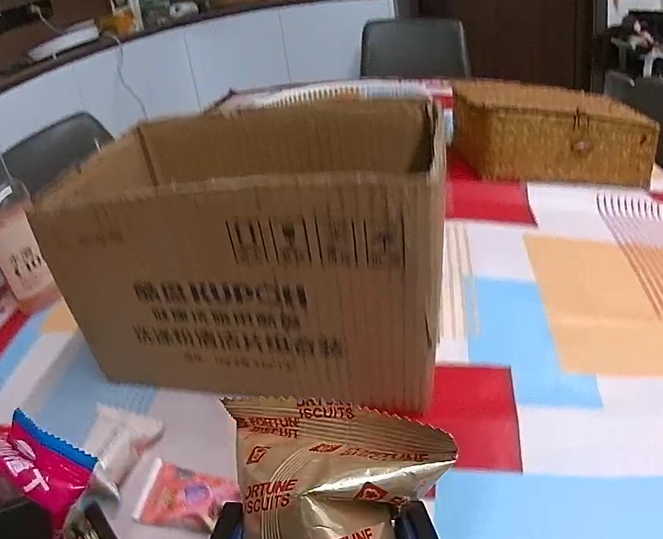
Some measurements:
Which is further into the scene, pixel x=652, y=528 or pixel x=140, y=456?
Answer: Pixel x=140, y=456
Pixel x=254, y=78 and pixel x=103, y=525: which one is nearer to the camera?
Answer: Pixel x=103, y=525
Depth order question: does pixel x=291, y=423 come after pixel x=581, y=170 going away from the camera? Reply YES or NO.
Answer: NO
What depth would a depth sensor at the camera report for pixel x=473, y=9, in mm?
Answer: Approx. 2091 mm
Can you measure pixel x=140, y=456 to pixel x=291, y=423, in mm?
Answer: Approx. 206 mm
